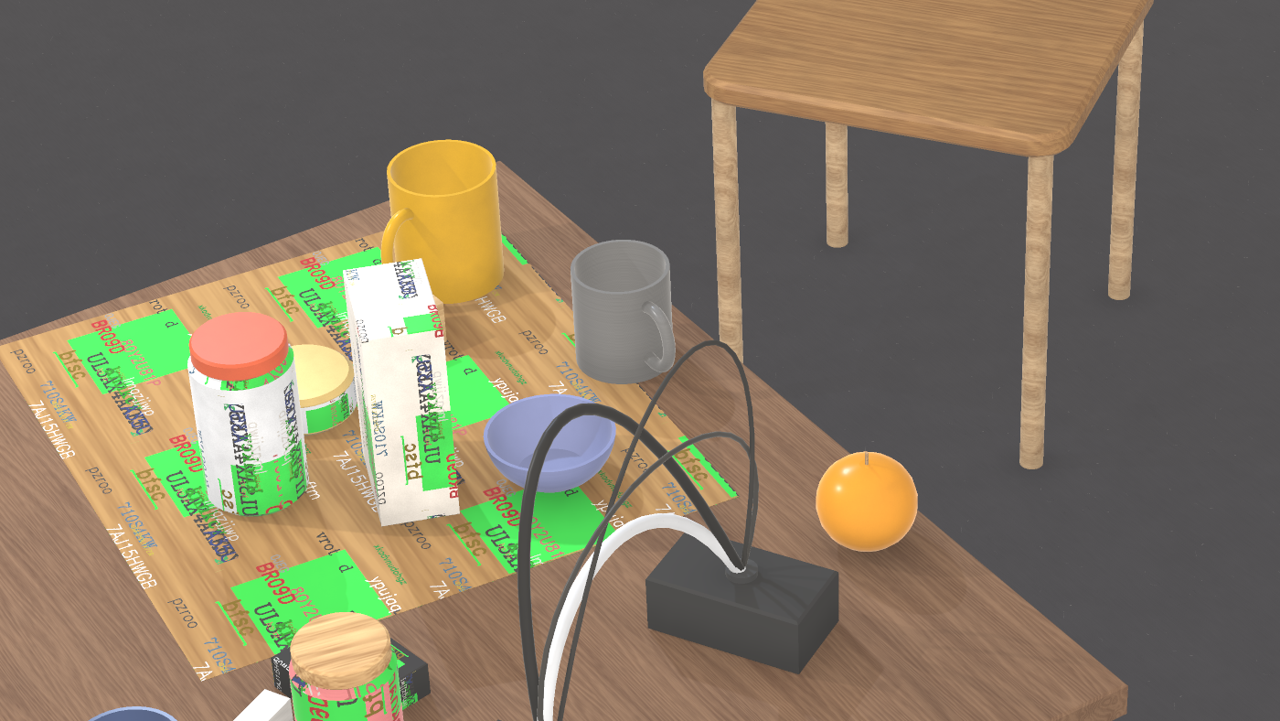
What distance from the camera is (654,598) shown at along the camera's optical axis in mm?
2403

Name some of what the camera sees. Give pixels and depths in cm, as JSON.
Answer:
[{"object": "jar", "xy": [345, 671], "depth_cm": 217.0}]

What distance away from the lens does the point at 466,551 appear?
2508 millimetres

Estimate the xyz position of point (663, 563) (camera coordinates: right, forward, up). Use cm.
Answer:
(1.7, 240.8, -14.6)

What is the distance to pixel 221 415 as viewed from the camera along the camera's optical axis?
8.187 ft

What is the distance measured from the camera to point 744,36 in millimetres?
3906

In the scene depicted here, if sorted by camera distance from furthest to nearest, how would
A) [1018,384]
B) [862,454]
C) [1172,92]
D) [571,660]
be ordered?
[1172,92]
[1018,384]
[862,454]
[571,660]

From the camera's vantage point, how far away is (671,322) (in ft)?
8.806

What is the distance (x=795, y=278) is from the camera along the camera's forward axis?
431.4cm

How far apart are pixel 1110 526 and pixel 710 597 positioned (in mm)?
1566

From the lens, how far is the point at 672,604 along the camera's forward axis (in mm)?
2396

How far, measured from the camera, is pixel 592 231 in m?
4.426

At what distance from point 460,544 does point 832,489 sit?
0.939 ft

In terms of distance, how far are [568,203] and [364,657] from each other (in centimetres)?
234.3

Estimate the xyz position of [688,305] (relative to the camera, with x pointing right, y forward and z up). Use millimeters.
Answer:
(63, 4274, 71)

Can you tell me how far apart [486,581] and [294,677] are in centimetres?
30.8

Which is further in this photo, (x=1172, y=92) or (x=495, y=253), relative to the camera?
(x=1172, y=92)

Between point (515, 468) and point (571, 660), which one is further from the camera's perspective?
point (515, 468)
